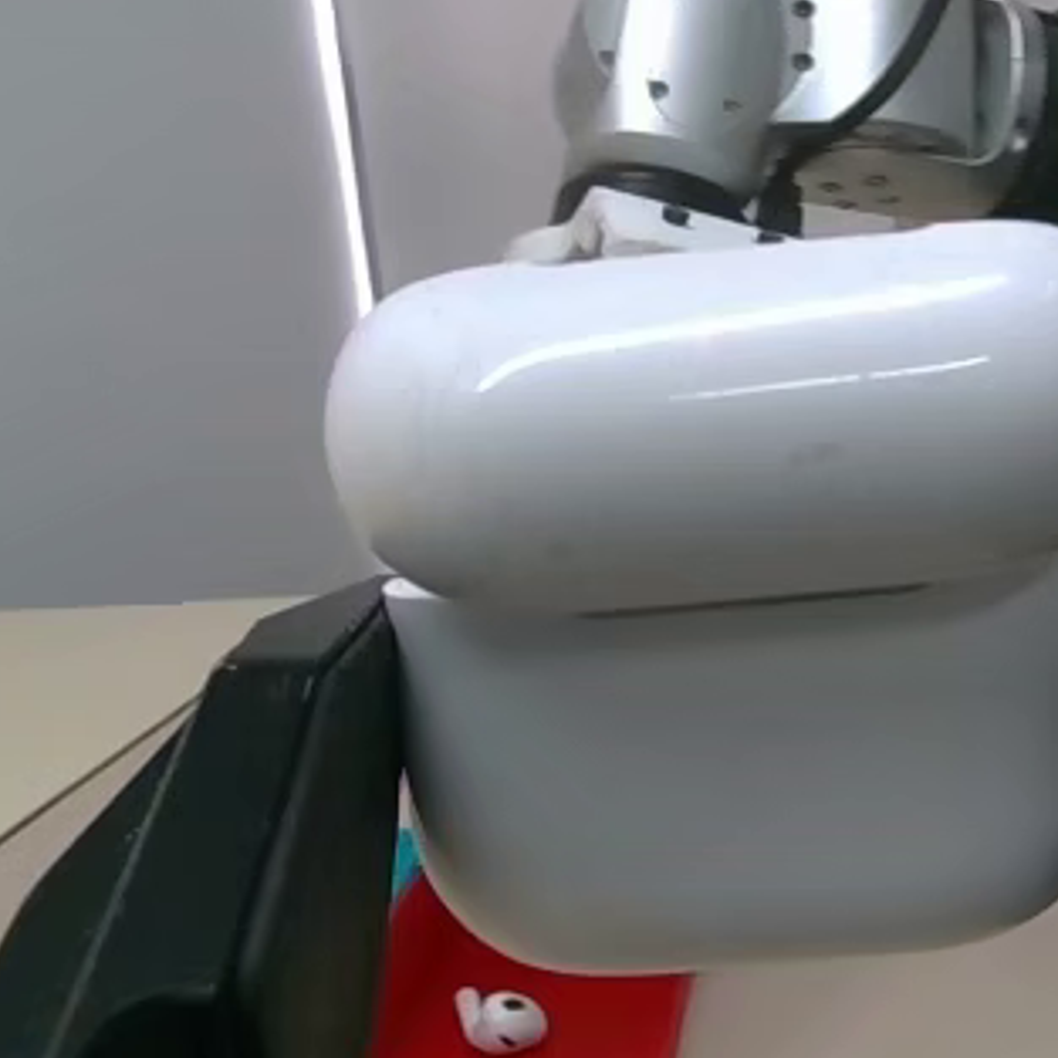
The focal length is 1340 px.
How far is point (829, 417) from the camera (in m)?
0.078
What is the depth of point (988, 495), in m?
0.079
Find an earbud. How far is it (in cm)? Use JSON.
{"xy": [505, 1022], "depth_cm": 31.9}
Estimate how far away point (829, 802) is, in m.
0.091
